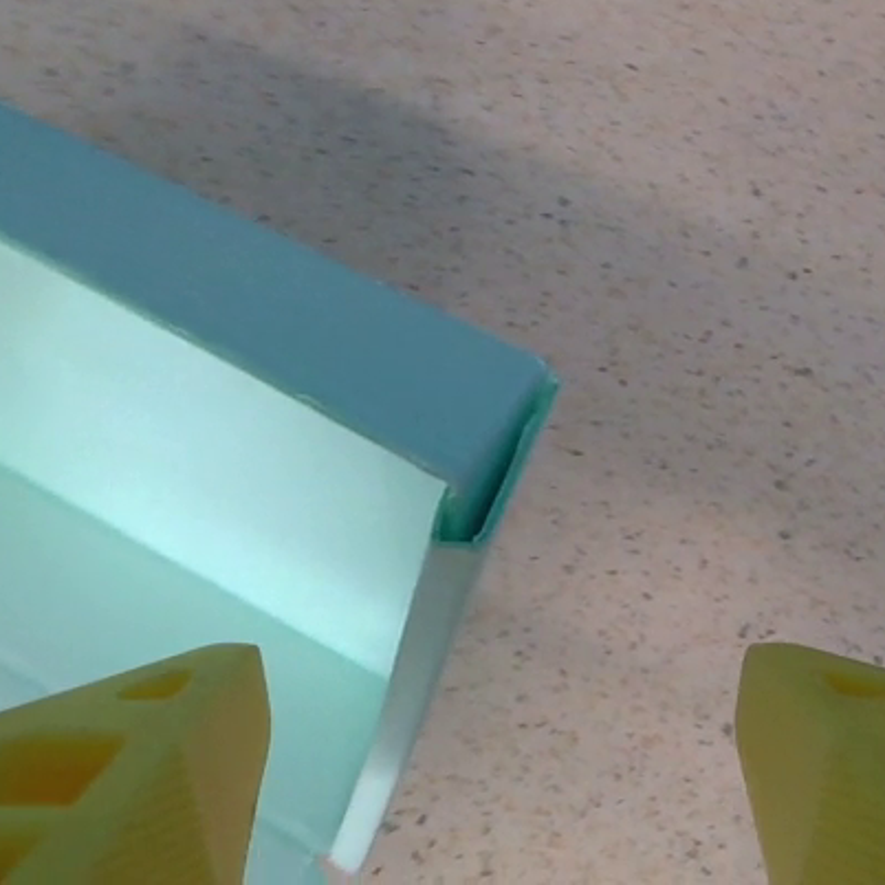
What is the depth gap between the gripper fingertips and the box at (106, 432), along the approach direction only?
9.6cm.
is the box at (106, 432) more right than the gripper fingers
No.
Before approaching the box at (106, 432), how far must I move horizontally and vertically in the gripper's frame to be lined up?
Left 8.7cm and down 2.6cm.
